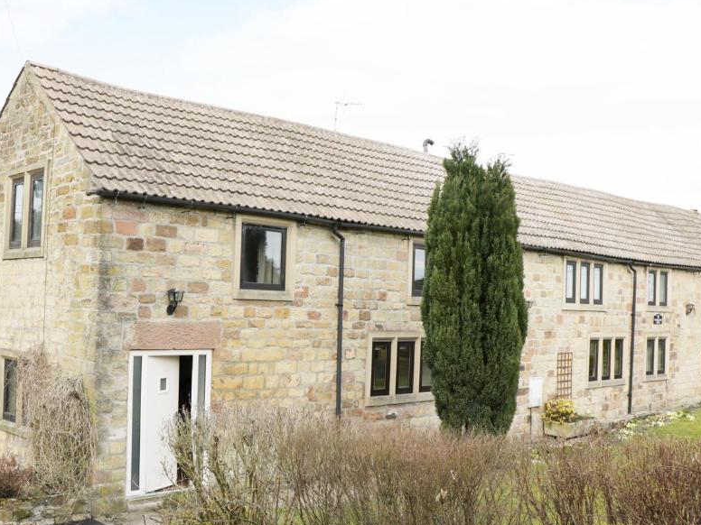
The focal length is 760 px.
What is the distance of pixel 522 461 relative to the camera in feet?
20.4

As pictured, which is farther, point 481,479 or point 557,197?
point 557,197

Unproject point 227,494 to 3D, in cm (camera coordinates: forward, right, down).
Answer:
(750, -123, 231)

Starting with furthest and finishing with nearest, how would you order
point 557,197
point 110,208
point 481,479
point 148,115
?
1. point 557,197
2. point 148,115
3. point 110,208
4. point 481,479

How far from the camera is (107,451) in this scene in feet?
35.6

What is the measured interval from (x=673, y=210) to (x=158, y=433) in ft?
76.4

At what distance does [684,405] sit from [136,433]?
18.5m

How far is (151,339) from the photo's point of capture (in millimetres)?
11282

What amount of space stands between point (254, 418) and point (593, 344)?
14420 millimetres

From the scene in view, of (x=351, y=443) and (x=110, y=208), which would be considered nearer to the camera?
(x=351, y=443)

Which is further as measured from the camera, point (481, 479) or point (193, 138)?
point (193, 138)

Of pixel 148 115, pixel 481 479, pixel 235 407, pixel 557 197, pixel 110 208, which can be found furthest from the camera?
pixel 557 197

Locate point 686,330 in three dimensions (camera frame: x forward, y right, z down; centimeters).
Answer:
(2408, 1040, 211)

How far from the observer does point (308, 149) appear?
15.8 meters

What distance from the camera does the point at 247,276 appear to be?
12610 millimetres

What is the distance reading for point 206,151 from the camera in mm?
13320

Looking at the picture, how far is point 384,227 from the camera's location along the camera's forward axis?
48.0ft

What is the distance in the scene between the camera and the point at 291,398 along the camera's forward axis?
13.0m

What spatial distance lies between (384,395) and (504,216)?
415 centimetres

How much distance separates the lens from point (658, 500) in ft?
16.8

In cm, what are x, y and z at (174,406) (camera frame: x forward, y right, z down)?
(1171, -273, 224)

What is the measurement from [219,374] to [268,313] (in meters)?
1.39

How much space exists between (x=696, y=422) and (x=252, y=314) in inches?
451
